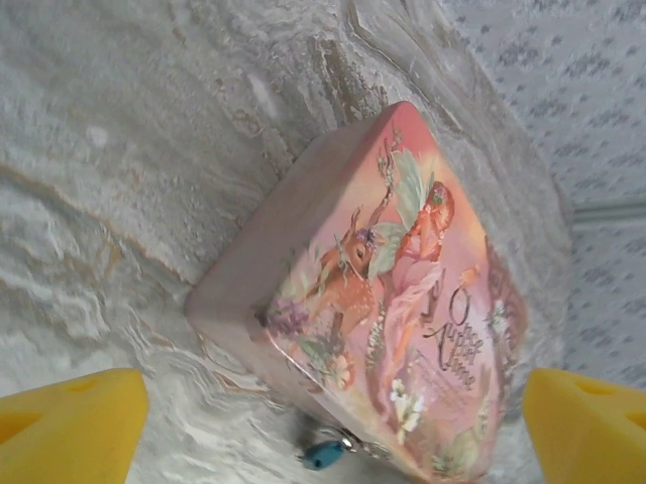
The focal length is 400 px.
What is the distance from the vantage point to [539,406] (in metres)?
0.09

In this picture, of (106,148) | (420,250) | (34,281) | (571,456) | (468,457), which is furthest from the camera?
(468,457)

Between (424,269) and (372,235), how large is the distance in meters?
0.05

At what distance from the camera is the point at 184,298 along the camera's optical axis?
9.15 inches

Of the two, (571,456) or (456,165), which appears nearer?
(571,456)

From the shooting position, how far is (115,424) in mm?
82

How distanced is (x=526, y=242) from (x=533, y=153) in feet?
0.49

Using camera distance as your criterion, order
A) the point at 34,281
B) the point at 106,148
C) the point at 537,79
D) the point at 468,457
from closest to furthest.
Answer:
the point at 34,281 → the point at 106,148 → the point at 468,457 → the point at 537,79

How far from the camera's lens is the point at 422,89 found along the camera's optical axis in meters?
0.42

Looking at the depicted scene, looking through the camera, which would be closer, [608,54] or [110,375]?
[110,375]

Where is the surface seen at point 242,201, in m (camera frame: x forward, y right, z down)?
(0.263, -0.056, -0.027)

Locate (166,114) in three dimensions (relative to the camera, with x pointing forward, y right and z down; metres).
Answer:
(0.230, -0.095, -0.075)

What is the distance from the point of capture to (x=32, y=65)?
187 millimetres

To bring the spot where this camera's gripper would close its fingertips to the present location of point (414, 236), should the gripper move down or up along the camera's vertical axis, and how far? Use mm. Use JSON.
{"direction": "up", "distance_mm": 39}

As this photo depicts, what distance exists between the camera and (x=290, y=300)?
0.18 meters

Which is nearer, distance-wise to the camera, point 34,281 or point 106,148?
point 34,281

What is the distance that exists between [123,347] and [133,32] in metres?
0.17

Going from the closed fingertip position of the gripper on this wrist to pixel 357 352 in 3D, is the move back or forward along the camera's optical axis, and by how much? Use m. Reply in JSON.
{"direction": "forward", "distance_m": 0.115}

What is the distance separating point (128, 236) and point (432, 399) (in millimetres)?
206

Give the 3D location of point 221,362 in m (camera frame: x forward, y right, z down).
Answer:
(0.246, -0.066, 0.075)

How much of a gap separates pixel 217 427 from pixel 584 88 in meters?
0.61

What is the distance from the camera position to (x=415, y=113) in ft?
0.84

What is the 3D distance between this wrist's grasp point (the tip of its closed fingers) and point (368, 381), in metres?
0.13

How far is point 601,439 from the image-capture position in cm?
6.8

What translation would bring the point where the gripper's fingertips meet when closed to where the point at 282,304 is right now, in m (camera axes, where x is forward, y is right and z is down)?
(0.082, -0.022, -0.008)

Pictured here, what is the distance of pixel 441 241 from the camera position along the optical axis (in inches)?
10.55

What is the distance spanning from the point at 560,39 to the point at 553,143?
0.695 feet
